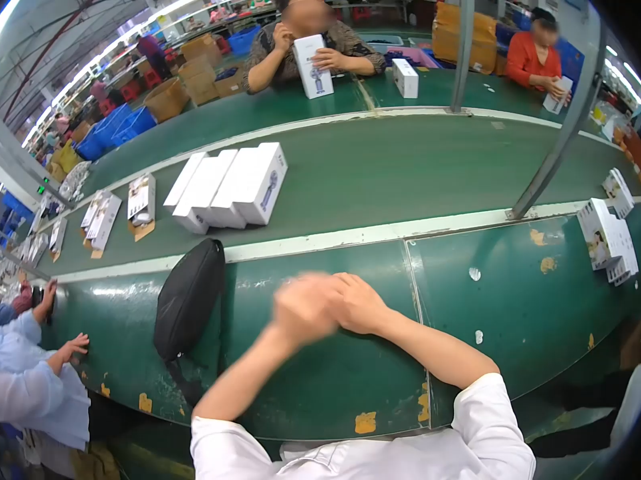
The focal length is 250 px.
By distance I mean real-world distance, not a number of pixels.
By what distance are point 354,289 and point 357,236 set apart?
0.140 m

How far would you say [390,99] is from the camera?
892 millimetres

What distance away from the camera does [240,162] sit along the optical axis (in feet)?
1.901

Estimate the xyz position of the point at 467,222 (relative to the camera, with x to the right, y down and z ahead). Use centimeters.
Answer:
(35.6, -4.3, 52.1)

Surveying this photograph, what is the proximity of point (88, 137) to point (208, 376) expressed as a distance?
4.596m

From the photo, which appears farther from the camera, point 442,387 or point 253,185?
point 253,185

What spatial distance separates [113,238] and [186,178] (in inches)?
17.65

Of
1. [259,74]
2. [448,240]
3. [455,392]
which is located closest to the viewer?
[455,392]

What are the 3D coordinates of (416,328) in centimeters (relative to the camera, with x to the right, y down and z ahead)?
(17.2, 15.4, 39.5)

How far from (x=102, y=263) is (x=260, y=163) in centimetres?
69.7

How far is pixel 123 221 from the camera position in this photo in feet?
2.323

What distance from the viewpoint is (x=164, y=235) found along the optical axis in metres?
0.641

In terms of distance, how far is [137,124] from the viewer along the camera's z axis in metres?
2.182

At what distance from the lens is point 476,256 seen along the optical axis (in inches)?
19.07

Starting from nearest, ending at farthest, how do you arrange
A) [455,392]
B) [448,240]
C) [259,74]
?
[455,392]
[448,240]
[259,74]

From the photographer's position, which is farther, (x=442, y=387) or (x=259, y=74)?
(x=259, y=74)

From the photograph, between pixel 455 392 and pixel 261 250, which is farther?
pixel 261 250

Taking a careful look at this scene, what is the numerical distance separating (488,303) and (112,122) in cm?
448.0

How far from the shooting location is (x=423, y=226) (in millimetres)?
533

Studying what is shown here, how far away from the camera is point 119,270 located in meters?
0.599

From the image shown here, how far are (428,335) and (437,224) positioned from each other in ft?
0.867

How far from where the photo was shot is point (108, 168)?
1013 mm

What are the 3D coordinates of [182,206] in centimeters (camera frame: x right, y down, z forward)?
(-34.4, -8.7, 54.9)
